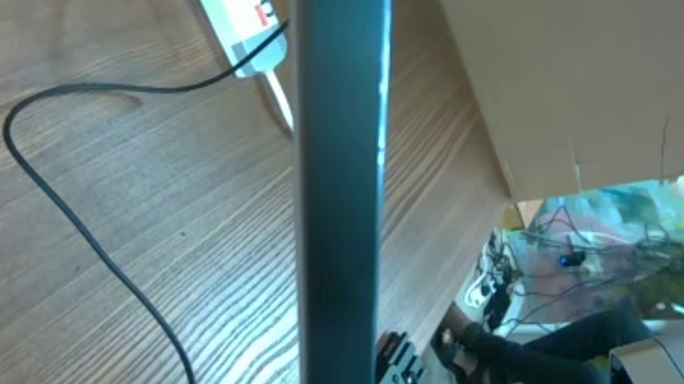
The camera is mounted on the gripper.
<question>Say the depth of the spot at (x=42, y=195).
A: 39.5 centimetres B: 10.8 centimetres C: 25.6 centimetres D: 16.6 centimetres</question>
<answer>A: 39.5 centimetres</answer>
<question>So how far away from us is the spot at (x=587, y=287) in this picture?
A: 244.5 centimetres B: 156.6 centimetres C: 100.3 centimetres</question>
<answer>A: 244.5 centimetres</answer>
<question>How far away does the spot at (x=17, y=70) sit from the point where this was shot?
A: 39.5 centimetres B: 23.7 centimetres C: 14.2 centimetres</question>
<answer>A: 39.5 centimetres</answer>
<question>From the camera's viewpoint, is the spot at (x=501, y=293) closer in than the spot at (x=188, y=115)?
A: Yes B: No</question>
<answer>B: No</answer>
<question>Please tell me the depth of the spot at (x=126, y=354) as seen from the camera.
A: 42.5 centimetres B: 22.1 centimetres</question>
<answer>A: 42.5 centimetres</answer>
